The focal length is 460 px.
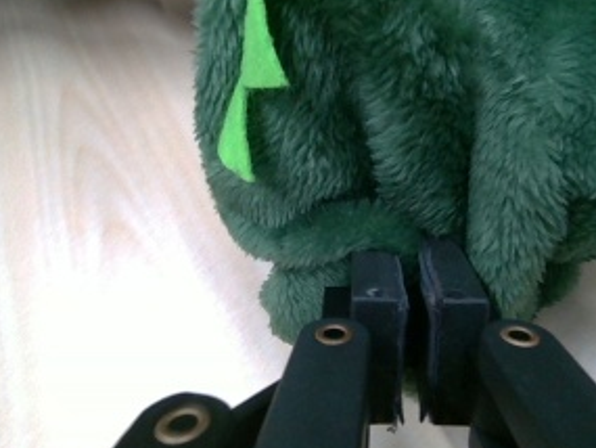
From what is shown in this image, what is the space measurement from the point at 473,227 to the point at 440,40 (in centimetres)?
3.3

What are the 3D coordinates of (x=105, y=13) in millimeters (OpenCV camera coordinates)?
(-96, -106, 242)

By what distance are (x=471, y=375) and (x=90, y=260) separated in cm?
13.2

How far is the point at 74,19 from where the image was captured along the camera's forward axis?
0.805 feet

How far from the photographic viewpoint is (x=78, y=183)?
182mm

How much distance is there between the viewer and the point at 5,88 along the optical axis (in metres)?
0.226

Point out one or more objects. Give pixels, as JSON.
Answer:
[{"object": "bright green felt spike", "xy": [254, 80]}]

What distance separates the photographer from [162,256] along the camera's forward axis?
154 mm

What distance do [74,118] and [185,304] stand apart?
109 millimetres

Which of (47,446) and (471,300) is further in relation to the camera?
(47,446)

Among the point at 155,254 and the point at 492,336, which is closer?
the point at 492,336

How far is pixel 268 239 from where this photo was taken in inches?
3.66

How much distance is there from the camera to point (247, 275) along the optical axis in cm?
14.3

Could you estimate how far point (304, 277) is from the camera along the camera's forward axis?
0.304 feet

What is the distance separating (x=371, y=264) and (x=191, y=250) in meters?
0.084

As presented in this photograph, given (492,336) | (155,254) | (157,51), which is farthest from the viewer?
(157,51)

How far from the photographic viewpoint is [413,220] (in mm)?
90

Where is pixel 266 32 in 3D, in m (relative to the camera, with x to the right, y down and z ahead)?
(-0.006, -0.037, 0.089)
